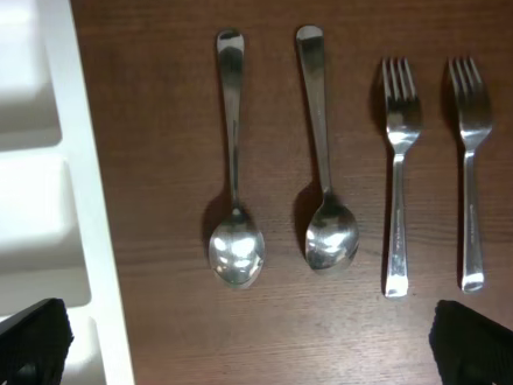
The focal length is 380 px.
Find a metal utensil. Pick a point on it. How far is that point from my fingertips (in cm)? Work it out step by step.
Where the fingertips would meet: pixel (245, 318), depth ~ 9.5 cm
Metal utensil: pixel (238, 243), depth ~ 28.2 cm
Forward = object depth - fingertip depth = 28.2 - 9.5 = 18.7 cm
Right of the fingertips ~ -0.6 cm
Down from the fingertips ~ 1.3 cm
Straight-line distance = sqrt(forward**2 + right**2 + down**2) = sqrt(18.7**2 + (-0.6)**2 + 1.3**2) = 18.8 cm
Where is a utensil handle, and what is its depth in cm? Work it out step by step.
Position in the image: (310, 41)
Edge pixels: (308, 25), (325, 194)
Apparent span = sqrt((325 - 308)**2 + (194 - 25)**2) = 170 px
Real span ~ 12.3 cm
Depth = focal length * real span / apparent span = 380 * 12.3 / 170 = 27.5 cm
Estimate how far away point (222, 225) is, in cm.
28.2
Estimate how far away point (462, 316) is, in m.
0.08
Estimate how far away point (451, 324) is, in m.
0.09
